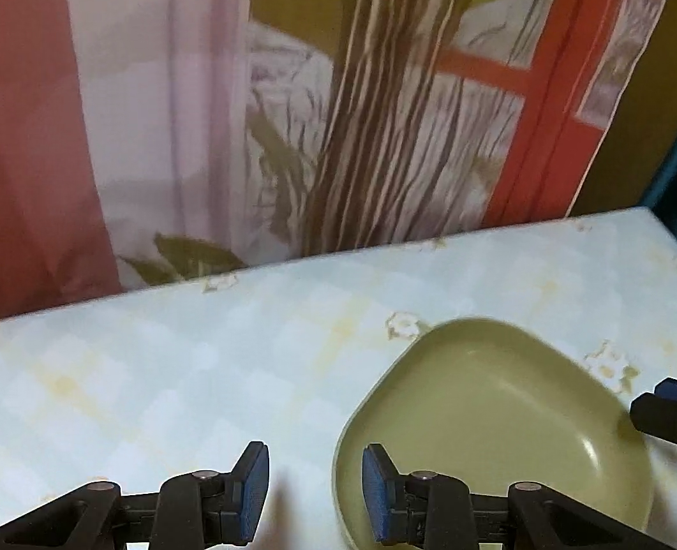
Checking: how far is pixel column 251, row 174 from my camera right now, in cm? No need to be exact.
30 cm
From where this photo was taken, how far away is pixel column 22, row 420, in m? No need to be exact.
0.19 m
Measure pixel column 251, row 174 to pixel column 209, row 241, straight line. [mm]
63 mm
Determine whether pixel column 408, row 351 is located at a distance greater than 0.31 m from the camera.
no
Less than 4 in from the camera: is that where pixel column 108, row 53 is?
no
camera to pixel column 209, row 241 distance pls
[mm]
334 mm
